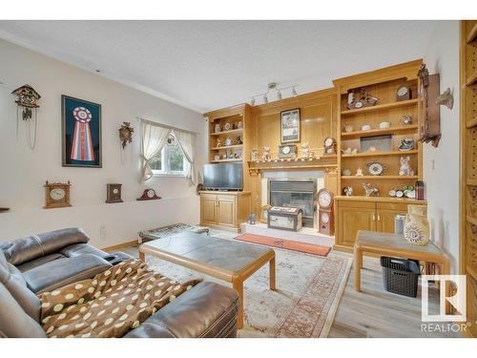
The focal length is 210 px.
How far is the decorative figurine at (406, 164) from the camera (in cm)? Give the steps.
Edge pixels: (406, 156), (406, 176)
Actual size ≈ 27.9 cm
Size in the image = 176 − 156 = 20 px
Depth = focal length × actual size / size in the image = 210 × 27.9 / 20 = 292.9 cm
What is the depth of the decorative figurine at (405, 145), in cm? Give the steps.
Edge pixels: (398, 144), (414, 144)
Actual size ≈ 23.6 cm
Size in the image = 414 − 398 = 16 px
Depth = focal length × actual size / size in the image = 210 × 23.6 / 16 = 309.8 cm
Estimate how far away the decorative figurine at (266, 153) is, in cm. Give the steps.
Edge pixels: (265, 146), (266, 161)
Actual size ≈ 30.6 cm
Size in the image = √((266 − 265)² + (161 − 146)²) = 15 px
Depth = focal length × actual size / size in the image = 210 × 30.6 / 15 = 428.4 cm
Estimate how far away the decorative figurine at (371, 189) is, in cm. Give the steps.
Edge pixels: (363, 189), (378, 189)
Actual size ≈ 23.1 cm
Size in the image = 378 − 363 = 15 px
Depth = focal length × actual size / size in the image = 210 × 23.1 / 15 = 323.4 cm
